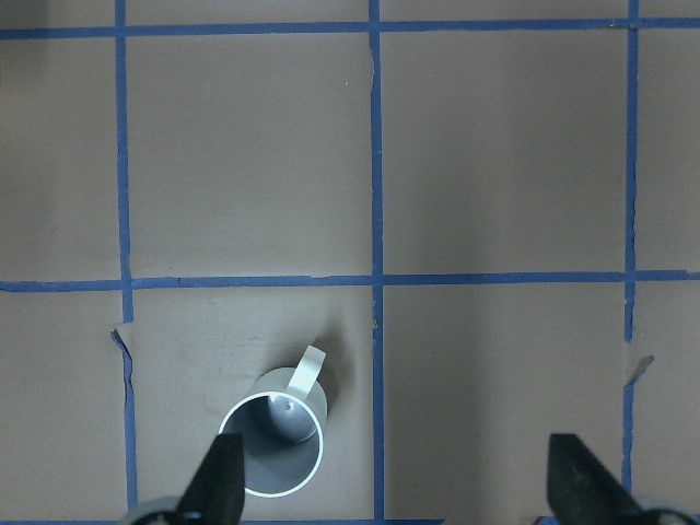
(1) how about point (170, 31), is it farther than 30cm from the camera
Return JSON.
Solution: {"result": true}
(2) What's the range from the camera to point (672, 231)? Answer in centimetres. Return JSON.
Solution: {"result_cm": 48.3}
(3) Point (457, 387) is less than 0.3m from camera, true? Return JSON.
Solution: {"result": false}
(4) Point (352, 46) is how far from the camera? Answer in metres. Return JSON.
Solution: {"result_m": 0.479}
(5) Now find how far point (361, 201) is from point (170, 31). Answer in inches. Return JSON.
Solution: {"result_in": 9.5}
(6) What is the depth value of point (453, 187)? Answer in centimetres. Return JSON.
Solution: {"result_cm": 48.4}
